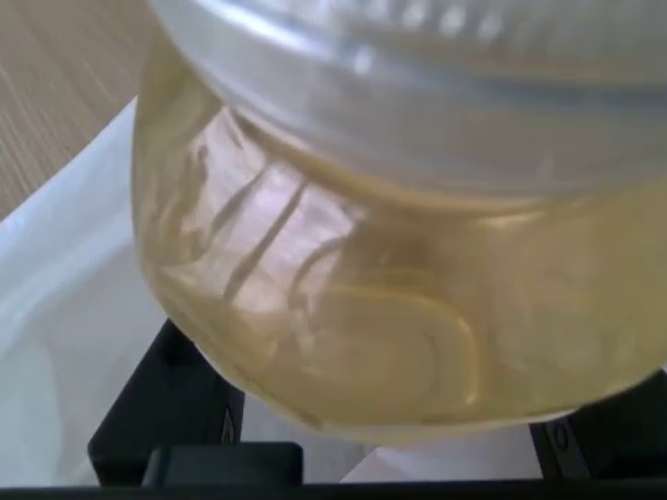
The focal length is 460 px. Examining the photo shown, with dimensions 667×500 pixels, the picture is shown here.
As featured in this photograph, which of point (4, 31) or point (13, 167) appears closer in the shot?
point (13, 167)

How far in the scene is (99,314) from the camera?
16.5 centimetres

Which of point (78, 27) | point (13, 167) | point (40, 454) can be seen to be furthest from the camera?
point (78, 27)

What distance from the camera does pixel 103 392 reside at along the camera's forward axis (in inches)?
6.60

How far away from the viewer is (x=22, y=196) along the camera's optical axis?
0.885ft

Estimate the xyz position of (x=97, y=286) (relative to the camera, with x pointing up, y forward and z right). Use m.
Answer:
(-0.014, 0.167, -0.087)

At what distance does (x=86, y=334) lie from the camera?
0.534 feet

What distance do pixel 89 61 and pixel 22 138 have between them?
72 mm

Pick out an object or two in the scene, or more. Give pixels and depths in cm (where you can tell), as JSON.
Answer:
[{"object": "bottle", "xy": [428, 278]}, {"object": "bag", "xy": [0, 375], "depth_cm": 15.1}]

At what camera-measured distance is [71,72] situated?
0.316 m

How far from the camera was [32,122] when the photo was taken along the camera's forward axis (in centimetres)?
29.8

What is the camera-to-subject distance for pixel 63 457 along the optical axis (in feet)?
0.523

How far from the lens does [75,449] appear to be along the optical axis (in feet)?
0.531

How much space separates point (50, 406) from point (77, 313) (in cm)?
3.3

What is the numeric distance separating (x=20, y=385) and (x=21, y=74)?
0.882 feet

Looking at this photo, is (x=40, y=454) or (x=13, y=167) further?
(x=13, y=167)

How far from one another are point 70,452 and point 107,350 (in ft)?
0.122

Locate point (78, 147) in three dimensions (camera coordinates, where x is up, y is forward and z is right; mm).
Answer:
(64, 281, -158)
